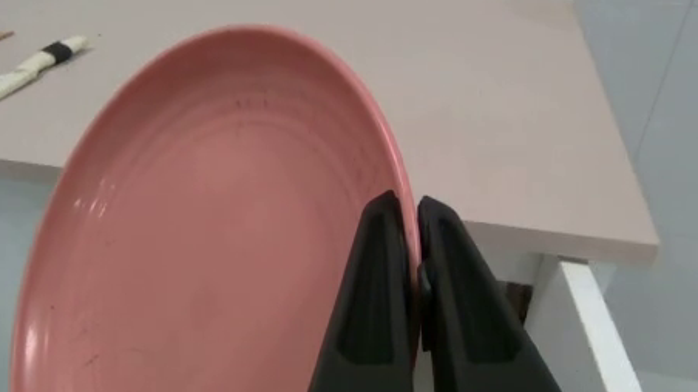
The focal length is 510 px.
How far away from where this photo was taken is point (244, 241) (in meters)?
0.16

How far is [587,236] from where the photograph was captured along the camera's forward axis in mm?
283

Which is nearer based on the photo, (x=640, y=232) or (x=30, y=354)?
(x=30, y=354)

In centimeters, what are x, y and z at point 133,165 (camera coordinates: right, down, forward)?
(-7.8, -1.0, 18.5)

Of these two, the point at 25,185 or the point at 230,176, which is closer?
the point at 230,176

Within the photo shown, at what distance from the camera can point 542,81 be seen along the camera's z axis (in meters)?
0.49

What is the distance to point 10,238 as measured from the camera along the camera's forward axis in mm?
466

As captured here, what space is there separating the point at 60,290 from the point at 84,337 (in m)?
0.02

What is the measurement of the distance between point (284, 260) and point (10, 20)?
73.6 cm

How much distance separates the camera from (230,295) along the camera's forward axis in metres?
0.16

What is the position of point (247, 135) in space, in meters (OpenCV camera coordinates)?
(-0.033, -0.019, 0.165)

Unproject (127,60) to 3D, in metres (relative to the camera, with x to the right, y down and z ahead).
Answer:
(-0.235, -0.142, 0.551)

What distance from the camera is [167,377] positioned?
16.8cm

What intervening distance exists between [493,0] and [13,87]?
0.58 m

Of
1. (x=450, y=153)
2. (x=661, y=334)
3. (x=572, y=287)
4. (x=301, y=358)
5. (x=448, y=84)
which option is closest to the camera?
(x=301, y=358)

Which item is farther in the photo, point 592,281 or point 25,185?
point 25,185

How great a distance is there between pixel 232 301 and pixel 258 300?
0.035 ft

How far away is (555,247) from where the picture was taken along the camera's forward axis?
27.7cm

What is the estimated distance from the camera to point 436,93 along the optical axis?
18.32 inches

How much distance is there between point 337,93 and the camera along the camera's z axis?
5.51 inches

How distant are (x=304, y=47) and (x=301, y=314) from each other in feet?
0.25

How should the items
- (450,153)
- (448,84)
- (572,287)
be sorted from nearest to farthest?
(572,287) → (450,153) → (448,84)

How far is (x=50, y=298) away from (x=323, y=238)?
11.2 cm
